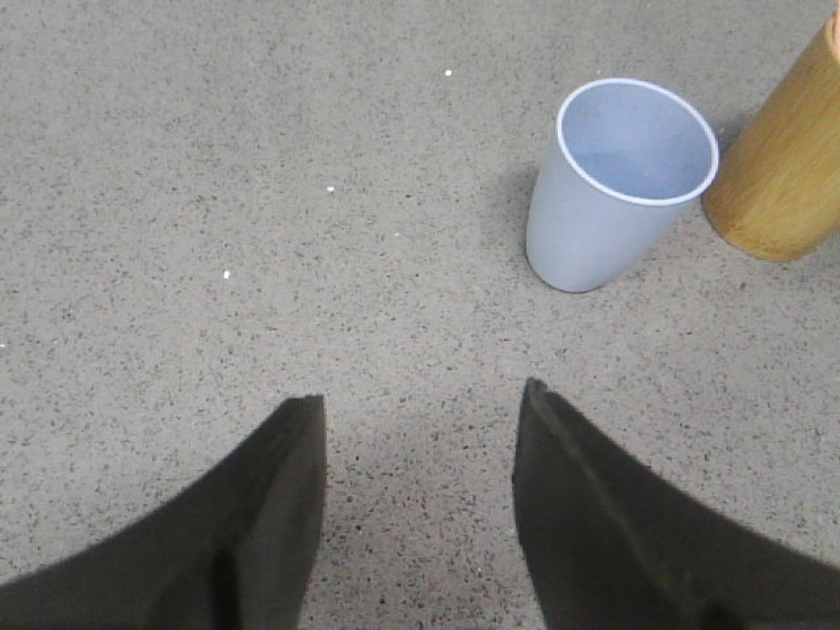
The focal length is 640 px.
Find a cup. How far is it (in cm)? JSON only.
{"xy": [631, 156], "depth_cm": 35.7}
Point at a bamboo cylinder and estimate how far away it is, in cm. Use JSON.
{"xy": [771, 202], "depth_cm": 37.6}
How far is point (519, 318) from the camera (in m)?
0.37
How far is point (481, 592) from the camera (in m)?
0.30
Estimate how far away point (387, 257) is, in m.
0.38
